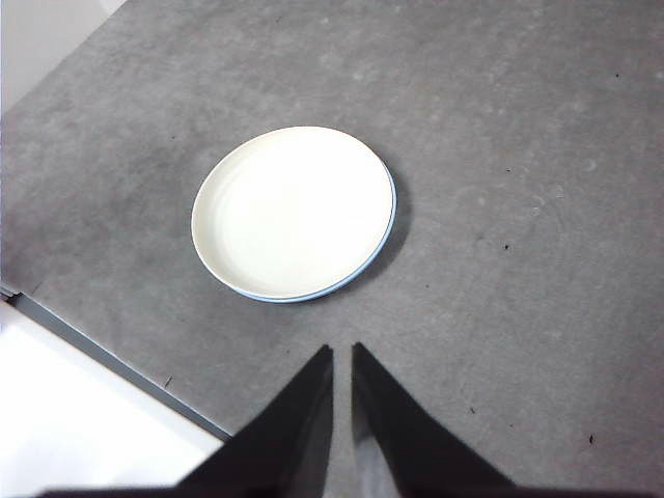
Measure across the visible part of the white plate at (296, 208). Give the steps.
Physical span ≈ 19.9 cm
Opposite edges: (209, 270), (378, 158)
Apparent span = √((378 - 209)² + (270 - 158)²) = 203 px
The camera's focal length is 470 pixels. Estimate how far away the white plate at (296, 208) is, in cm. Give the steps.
Distance = focal length × physical span / apparent span = 470 × 19.9 / 203 = 46.1 cm
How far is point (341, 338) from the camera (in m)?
0.411
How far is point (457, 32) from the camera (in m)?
0.584
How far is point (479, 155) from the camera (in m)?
0.480
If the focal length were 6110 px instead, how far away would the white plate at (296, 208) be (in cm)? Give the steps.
Distance = focal length × physical span / apparent span = 6110 × 19.9 / 203 = 599.0 cm
